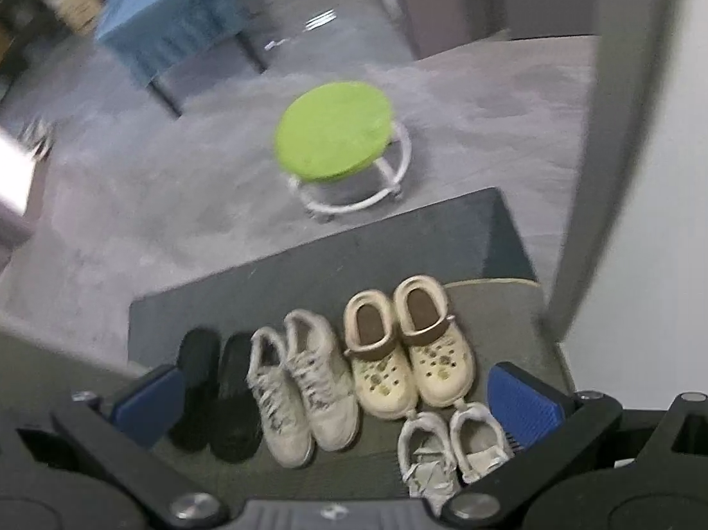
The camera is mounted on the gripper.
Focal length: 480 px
[request] Suppose the image is mirrored top-to-bottom; is the white sneaker at (x=315, y=362) then positioned lower in it than the lime-green round stool at (x=336, y=131)?
(A) yes
(B) no
[reply] (B)
[request] If you scanned the image starting at its left edge, which would you reach last, the beige shoe at (x=437, y=345) or the white sneaker at (x=315, y=362)?
(A) the beige shoe
(B) the white sneaker
[reply] (A)
[request] If I flick the dark shoe at (x=237, y=420) sideways toward whichever left-or-right border of the image is farthest, does it go right or left?
(A) left
(B) right
[reply] (B)
